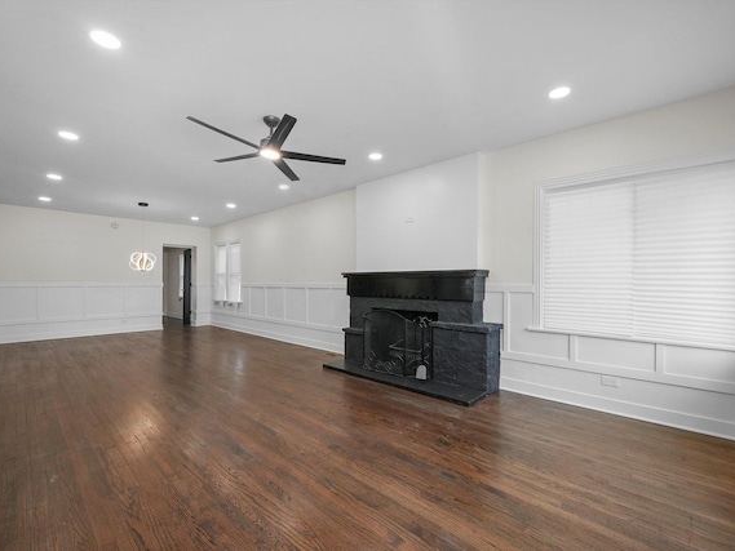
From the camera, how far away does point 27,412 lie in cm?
338

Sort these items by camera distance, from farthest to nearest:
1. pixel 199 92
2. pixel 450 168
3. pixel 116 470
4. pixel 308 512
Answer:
pixel 450 168 → pixel 199 92 → pixel 116 470 → pixel 308 512

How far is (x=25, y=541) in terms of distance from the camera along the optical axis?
1716 mm

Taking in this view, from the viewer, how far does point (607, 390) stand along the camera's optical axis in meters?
3.25

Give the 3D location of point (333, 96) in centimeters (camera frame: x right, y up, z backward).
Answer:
(-27, 149, -287)

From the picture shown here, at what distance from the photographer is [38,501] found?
2029 mm

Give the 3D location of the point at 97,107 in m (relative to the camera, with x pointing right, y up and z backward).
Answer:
(-2.36, 1.47, -3.08)

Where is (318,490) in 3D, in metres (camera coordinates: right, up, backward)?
(-0.29, -1.30, -2.08)

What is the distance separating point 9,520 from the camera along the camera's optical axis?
1869 mm

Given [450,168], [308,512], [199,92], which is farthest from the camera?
[450,168]

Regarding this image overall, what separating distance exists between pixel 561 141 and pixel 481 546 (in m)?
3.65

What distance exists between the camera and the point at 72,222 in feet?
25.7

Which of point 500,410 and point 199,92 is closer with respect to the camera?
point 199,92

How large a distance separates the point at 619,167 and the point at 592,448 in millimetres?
2544

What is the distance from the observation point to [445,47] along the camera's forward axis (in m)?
2.25

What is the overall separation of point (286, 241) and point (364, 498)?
5.79m

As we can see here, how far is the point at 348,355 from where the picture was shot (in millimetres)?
5140

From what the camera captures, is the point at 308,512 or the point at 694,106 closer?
the point at 308,512

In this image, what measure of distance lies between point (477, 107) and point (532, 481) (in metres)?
2.95

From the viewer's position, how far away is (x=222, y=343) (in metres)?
6.85

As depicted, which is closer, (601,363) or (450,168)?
(601,363)

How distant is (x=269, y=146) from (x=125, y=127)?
5.24 feet

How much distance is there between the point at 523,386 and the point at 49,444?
14.2ft
